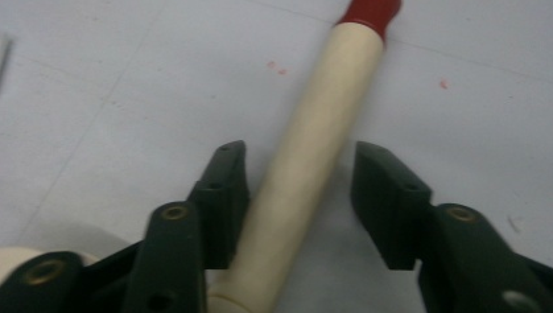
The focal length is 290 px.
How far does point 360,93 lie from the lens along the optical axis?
0.112m

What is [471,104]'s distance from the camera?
12.7 centimetres

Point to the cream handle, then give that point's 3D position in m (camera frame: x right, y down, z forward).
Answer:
(308, 171), at (0.010, 0.005, 0.089)

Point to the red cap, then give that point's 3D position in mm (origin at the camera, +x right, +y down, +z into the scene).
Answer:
(371, 11), at (39, -60, 118)

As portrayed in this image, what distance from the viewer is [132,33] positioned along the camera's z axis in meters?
0.133

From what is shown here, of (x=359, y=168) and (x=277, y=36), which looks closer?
(x=359, y=168)

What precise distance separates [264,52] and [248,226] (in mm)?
84

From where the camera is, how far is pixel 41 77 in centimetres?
12.4

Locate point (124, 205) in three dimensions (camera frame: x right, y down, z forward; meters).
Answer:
(-0.057, 0.018, 0.107)

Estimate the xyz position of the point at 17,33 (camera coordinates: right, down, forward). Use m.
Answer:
(-0.119, -0.056, 0.131)

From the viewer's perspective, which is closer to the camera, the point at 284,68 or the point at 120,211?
the point at 120,211

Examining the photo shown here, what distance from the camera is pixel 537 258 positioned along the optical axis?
0.349 ft

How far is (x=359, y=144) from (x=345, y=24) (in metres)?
0.055

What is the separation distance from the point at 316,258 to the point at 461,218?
0.053 meters

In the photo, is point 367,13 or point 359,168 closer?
point 359,168

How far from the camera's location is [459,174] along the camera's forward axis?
0.116m

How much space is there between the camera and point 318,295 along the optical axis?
0.328 feet

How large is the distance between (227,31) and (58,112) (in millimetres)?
81

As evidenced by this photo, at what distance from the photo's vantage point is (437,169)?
117 mm
